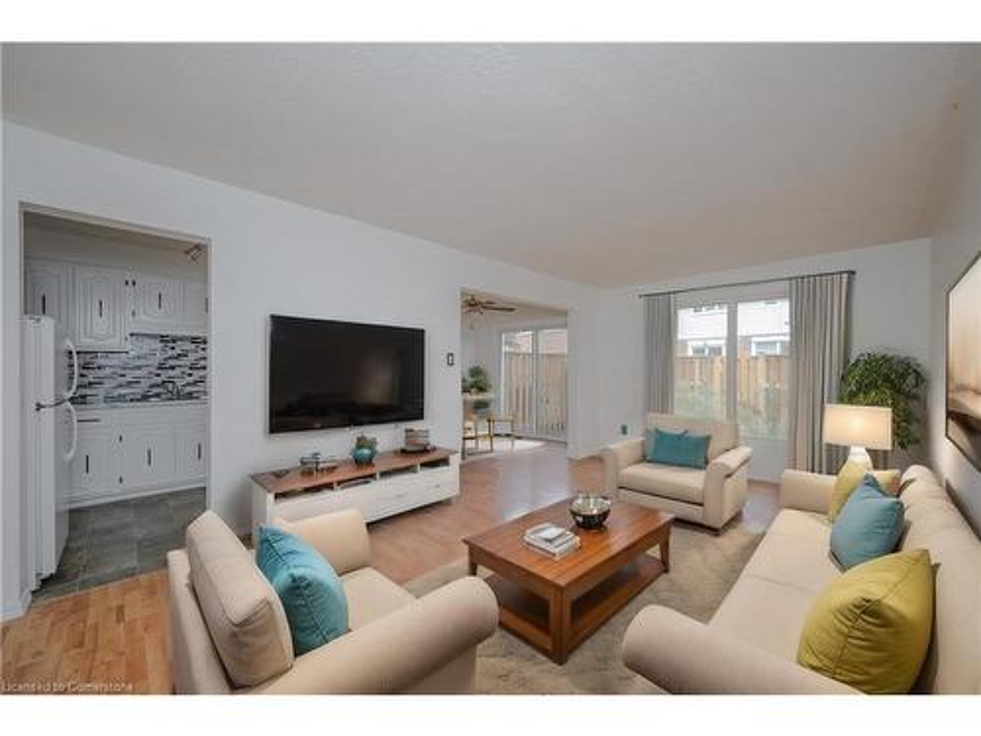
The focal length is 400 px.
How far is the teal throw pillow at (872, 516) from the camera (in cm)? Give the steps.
Endpoints: (867, 473), (867, 561)
Real size ≈ 35.3 cm
Apparent size = 561 - 473 = 88 px
Distance = focal length * real size / apparent size = 400 * 35.3 / 88 = 160.5 cm
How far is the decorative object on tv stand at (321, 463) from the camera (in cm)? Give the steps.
Endpoints: (299, 466), (338, 461)
Real size ≈ 28.7 cm
Apparent size = sqrt((338 - 299)^2 + (466 - 461)^2) = 39 px
Distance = focal length * real size / apparent size = 400 * 28.7 / 39 = 294.4 cm
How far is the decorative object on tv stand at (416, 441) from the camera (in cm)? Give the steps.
Endpoints: (402, 447), (431, 447)
Real size ≈ 26.2 cm
Apparent size = 431 - 402 = 29 px
Distance = focal length * real size / apparent size = 400 * 26.2 / 29 = 361.4 cm
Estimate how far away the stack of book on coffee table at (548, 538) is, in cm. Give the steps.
Endpoints: (529, 528), (573, 550)
Real size ≈ 24.4 cm
Apparent size = sqrt((573 - 529)^2 + (550 - 528)^2) = 49 px
Distance = focal length * real size / apparent size = 400 * 24.4 / 49 = 199.2 cm
